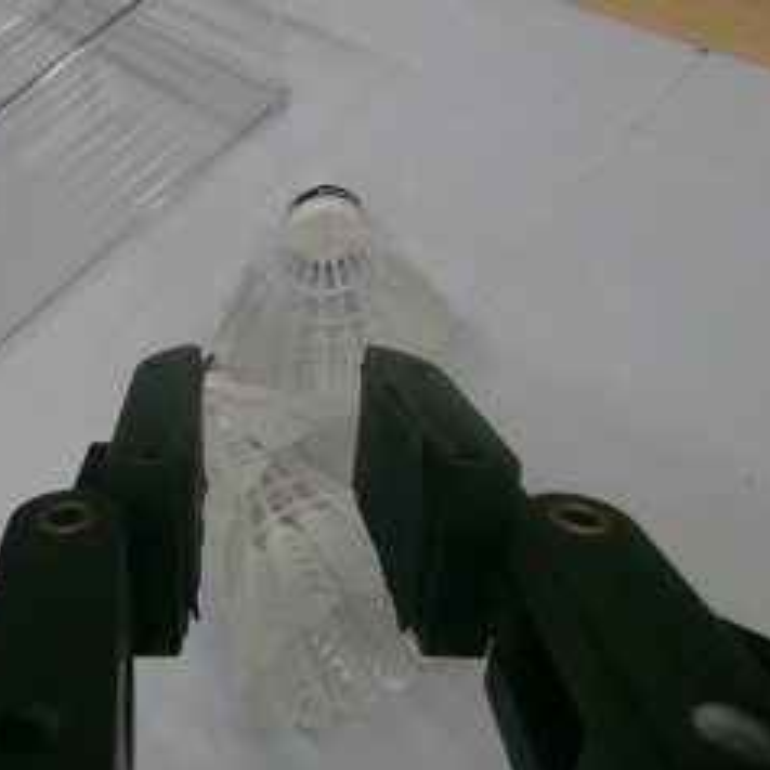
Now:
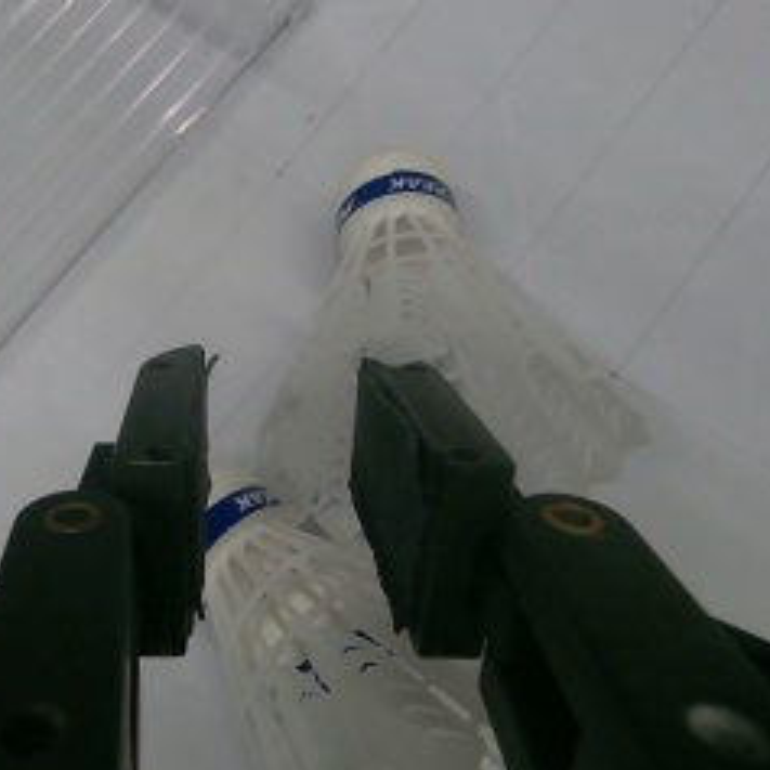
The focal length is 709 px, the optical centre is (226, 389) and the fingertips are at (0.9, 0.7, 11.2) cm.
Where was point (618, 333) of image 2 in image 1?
[469, 298]
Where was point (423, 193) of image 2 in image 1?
[340, 196]
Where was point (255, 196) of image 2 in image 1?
[239, 214]
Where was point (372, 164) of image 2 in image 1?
[310, 182]
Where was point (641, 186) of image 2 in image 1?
[489, 214]
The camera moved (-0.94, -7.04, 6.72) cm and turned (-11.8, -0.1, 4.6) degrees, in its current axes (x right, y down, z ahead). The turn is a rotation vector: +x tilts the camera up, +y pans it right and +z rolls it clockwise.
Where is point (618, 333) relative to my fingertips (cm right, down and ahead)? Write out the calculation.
Match in image 1: (469, 298)
Lens distortion: small
Without the rotation = (469, 298) rotated by (11.8, 0.1, -4.6) degrees = (469, 123)
Disparity in y = 123 − 333 = -210 px
Pixels from centre = 123 − 389 = -266 px
Depth = (focal length × move down − pixels from centre × move ahead) / disparity = (709 × (-7.04) − (-266) × 6.72) / (-210) = (-4991.36 − (-1787.52)) / (-210) = -3203.84 / (-210) = 15.3 cm
Right of the camera = (x − centre x) × depth / focal length = (618 − 226) × 15.3 / 709 = 8.5 cm
Down from the camera = (y − centre y) × depth / focal length = (333 − 389) × 15.3 / 709 = -1.2 cm
Offset = (right, down, depth) − fingertips = (8.5, -1.2, 15.3) − (0.9, 0.7, 11.2) = (7.6, -1.9, 4.1) cm
Between the fingers? no
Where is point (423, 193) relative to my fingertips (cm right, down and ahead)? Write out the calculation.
Match in image 1: (340, 196)
Lens distortion: small
Without the rotation = (340, 196) rotated by (11.8, 0.1, -4.6) degrees = (328, 18)
Disparity in y = 18 − 193 = -175 px
Pixels from centre = 18 − 389 = -371 px
Depth = (focal length × move down − pixels from centre × move ahead) / disparity = (709 × (-7.04) − (-371) × 6.72) / (-175) = (-4991.36 − (-2493.12)) / (-175) = -2498.24 / (-175) = 14.3 cm
Right of the camera = (x − centre x) × depth / focal length = (423 − 226) × 14.3 / 709 = 4.0 cm
Down from the camera = (y − centre y) × depth / focal length = (193 − 389) × 14.3 / 709 = -4.0 cm
Offset = (right, down, depth) − fingertips = (4.0, -4.0, 14.3) − (0.9, 0.7, 11.2) = (3.1, -4.7, 3.1) cm
Between the fingers? no
